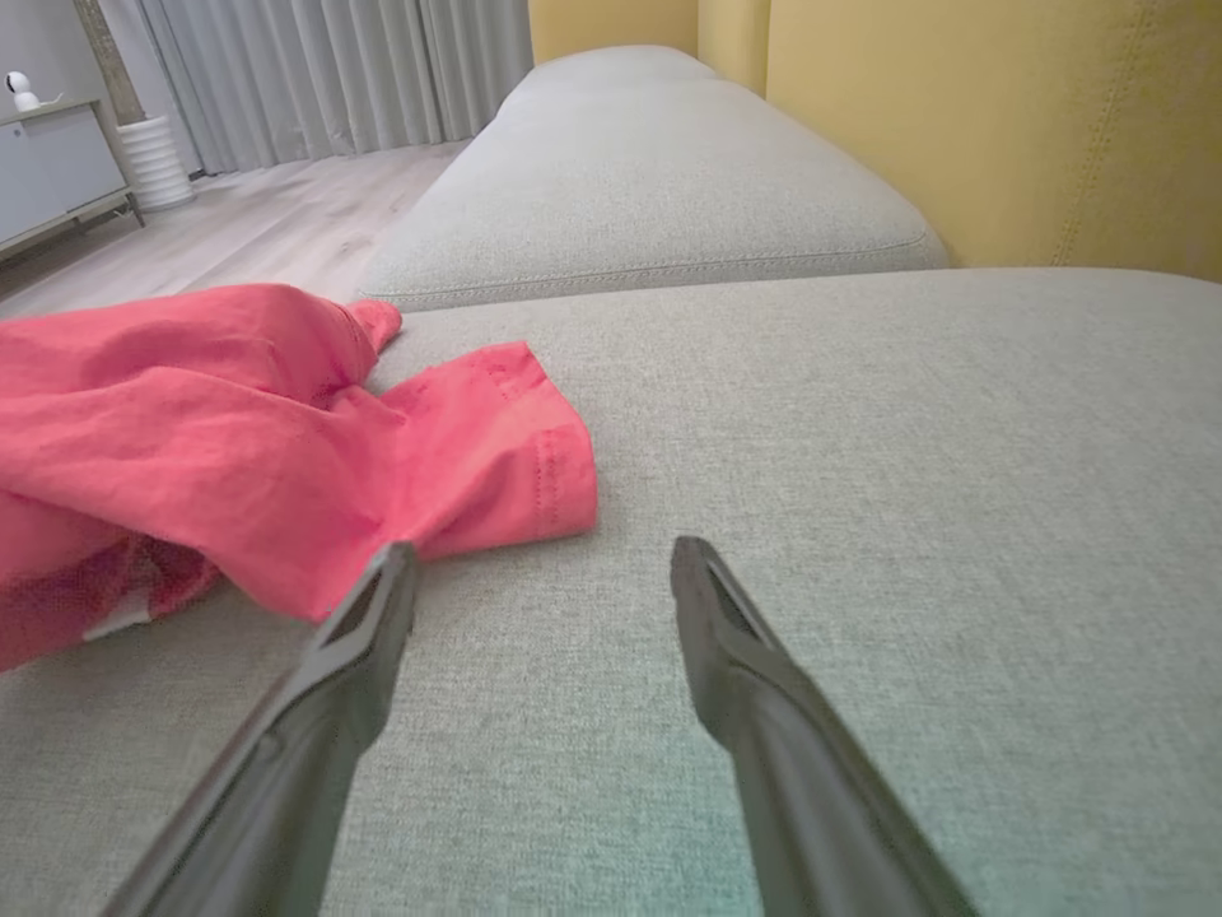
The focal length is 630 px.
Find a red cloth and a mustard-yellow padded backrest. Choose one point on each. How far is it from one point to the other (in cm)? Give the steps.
Red cloth: at (153, 434), depth ≈ 16.4 cm
Mustard-yellow padded backrest: at (1102, 131), depth ≈ 40.6 cm
Offset across the image ≈ 54.1 cm
Depth offset = 40.6 - 16.4 = 24.2 cm
Total distance = √(offset across the image² + depth offset²) = √(54.1² + 24.2²) = 59.3 cm
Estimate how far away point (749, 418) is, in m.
0.24
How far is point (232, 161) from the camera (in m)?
3.50
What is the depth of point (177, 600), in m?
0.20
